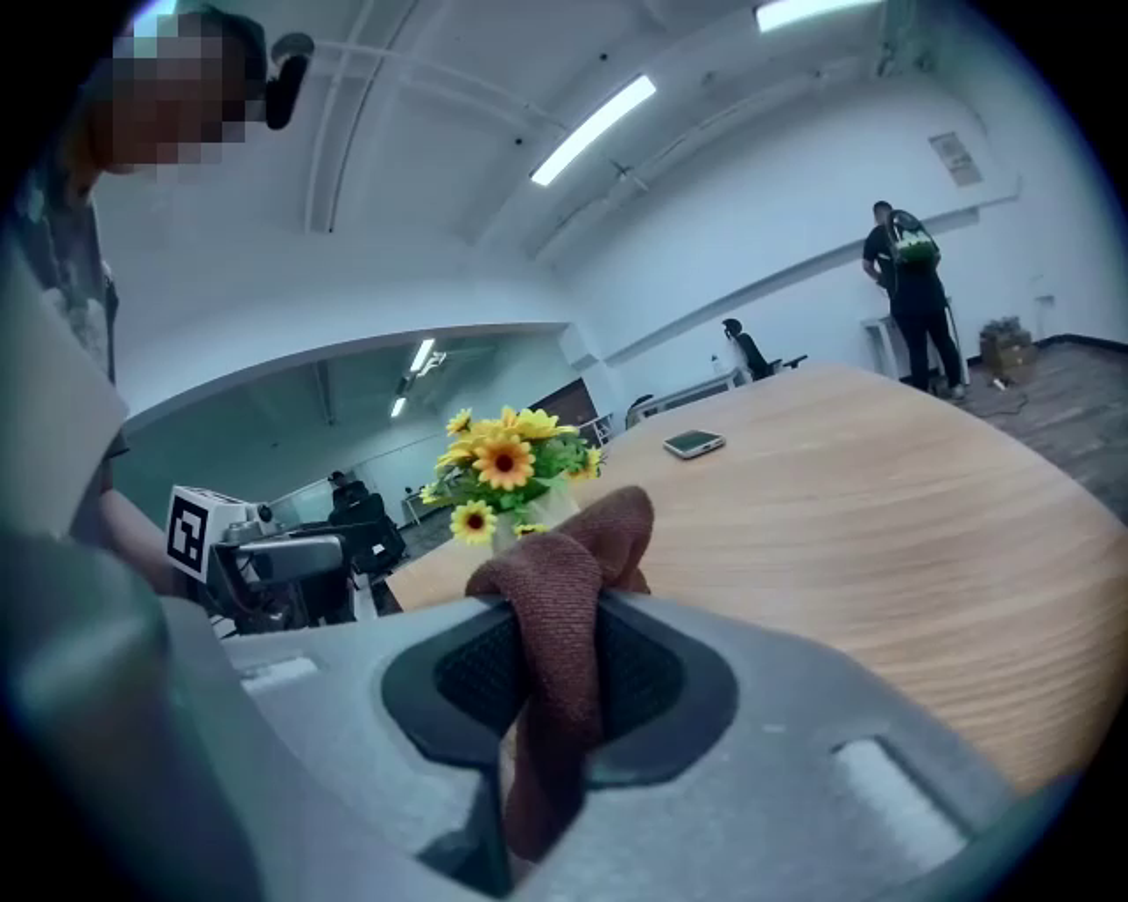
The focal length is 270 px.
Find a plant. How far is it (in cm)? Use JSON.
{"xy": [499, 465], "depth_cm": 24.1}
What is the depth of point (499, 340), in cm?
473.7
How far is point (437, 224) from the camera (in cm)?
221.0
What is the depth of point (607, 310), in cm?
327.1
